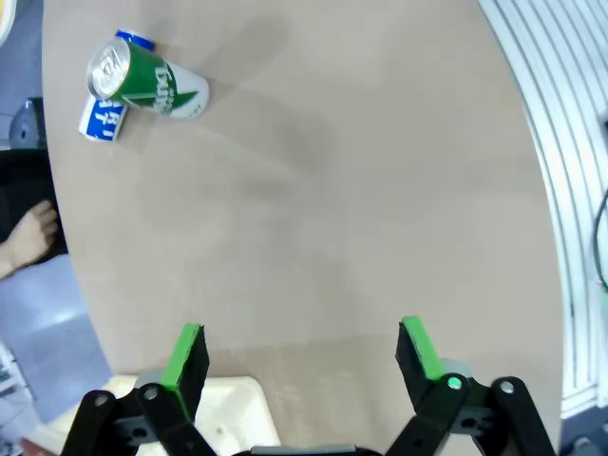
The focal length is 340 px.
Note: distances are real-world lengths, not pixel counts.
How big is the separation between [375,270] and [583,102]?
1.286ft

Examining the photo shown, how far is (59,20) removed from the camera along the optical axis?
0.394m

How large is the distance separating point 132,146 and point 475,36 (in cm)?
39.4

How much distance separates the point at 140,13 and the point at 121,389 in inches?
20.18

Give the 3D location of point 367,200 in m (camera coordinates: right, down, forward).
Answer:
(0.059, -0.030, 0.313)

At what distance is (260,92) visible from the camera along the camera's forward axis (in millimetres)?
323

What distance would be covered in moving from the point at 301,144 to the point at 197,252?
16.2cm

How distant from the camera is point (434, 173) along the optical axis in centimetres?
29.4

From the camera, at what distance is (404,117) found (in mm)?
293

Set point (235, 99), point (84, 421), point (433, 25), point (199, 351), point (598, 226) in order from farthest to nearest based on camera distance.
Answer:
point (598, 226)
point (235, 99)
point (433, 25)
point (199, 351)
point (84, 421)

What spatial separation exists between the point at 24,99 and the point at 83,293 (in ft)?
6.548

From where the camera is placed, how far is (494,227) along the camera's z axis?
0.286 meters

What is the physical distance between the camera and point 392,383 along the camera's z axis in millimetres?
331

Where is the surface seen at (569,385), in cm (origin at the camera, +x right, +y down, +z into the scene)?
(42.5, 24.2, 39.3)

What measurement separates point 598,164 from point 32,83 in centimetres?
247.8

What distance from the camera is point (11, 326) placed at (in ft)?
6.135

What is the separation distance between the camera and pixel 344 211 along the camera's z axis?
0.319 meters

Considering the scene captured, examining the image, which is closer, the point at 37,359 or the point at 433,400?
the point at 433,400

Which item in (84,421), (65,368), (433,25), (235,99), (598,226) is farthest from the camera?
(65,368)

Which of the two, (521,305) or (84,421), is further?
(521,305)

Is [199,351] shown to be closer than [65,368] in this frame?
Yes

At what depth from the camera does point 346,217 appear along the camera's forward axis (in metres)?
0.320

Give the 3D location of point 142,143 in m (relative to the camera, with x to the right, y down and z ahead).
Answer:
(-0.189, -0.105, 0.367)
